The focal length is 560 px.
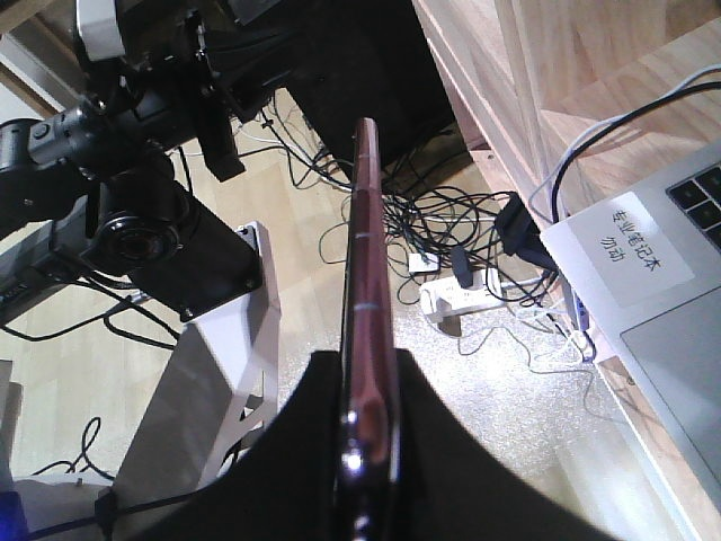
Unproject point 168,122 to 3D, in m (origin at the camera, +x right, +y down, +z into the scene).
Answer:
(-0.138, -0.091, 0.393)

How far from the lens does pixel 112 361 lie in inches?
63.63

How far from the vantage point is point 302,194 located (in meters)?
1.686

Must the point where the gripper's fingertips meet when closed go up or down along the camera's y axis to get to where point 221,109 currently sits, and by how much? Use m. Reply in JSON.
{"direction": "up", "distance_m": 0.128}

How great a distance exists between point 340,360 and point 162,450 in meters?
0.436

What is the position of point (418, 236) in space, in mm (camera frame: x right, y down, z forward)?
(139, -39, 1436)

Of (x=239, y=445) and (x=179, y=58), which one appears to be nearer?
(x=179, y=58)

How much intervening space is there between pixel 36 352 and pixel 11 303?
153.1 cm

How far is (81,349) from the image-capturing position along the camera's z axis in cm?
168.6

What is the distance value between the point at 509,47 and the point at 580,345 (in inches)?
32.93

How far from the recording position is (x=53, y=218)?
42.3cm

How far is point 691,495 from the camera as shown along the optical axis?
863mm

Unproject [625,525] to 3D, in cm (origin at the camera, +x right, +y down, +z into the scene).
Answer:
(44.9, 47.4, 97.2)

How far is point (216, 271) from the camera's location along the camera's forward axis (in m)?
0.473

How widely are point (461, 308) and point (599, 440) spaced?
14.90 inches

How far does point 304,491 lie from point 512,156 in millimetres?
738

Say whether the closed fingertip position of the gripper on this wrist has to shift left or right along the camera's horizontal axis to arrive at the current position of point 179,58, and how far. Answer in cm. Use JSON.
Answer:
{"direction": "left", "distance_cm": 12.6}

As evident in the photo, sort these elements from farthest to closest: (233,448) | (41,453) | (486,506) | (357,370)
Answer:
(41,453), (233,448), (357,370), (486,506)

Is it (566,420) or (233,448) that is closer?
(233,448)

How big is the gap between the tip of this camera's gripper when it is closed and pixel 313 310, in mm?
1341

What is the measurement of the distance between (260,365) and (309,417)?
1.458 feet

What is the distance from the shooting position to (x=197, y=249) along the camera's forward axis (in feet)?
1.468

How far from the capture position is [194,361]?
52.8cm

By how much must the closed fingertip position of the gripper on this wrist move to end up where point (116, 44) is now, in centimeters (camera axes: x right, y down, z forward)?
(-15.2, -15.7, 22.4)

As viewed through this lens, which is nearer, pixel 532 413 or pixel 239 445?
pixel 239 445

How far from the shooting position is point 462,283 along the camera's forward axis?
1.280m

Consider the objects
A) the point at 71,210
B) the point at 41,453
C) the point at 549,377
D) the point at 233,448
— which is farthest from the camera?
the point at 41,453
